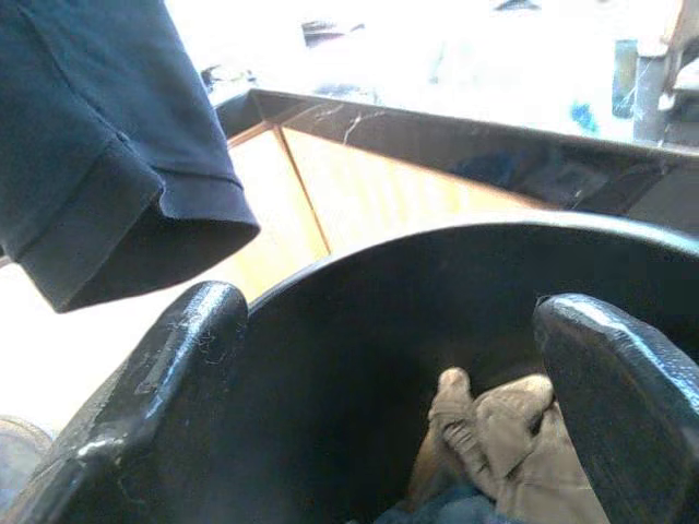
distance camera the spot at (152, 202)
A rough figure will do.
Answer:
21 centimeters
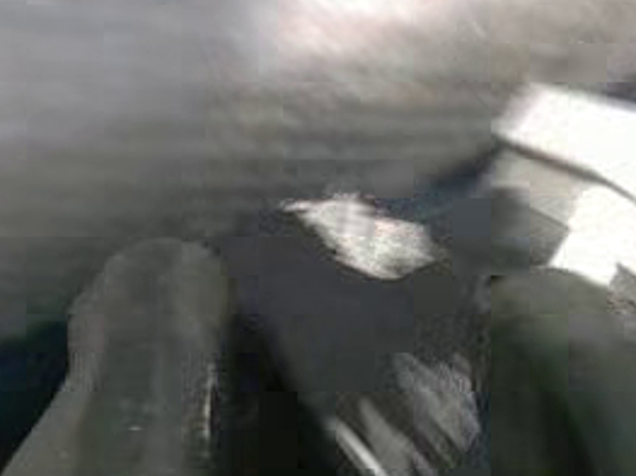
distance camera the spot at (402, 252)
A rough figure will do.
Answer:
13 centimeters
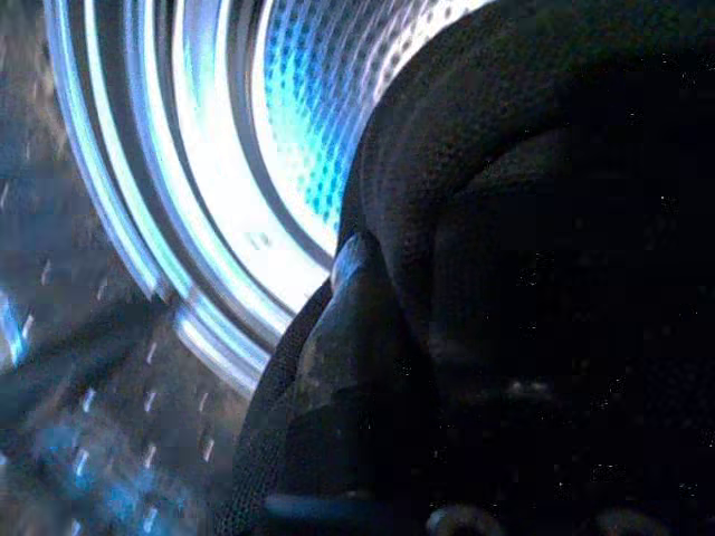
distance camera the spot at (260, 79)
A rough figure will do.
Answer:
40 centimeters
